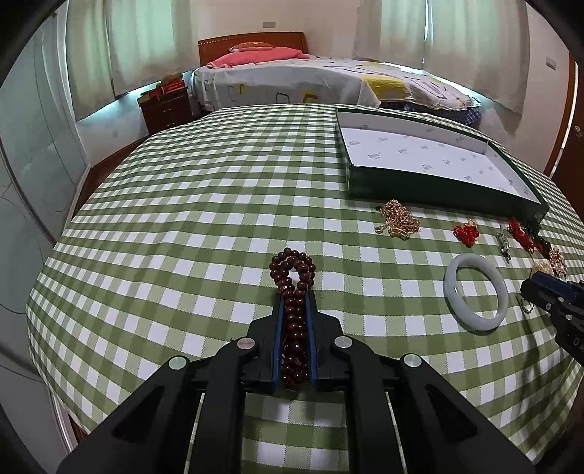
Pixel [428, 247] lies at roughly 17 centimetres from the camera.
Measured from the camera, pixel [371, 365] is 6 centimetres away.
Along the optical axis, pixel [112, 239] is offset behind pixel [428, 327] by 7 centimetres.
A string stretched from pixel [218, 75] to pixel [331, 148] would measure 155 centimetres.
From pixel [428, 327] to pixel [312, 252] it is 10 centimetres.
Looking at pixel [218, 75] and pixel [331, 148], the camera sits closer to pixel [331, 148].
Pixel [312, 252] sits 17 centimetres from the camera.
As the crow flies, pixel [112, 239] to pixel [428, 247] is 32 centimetres.
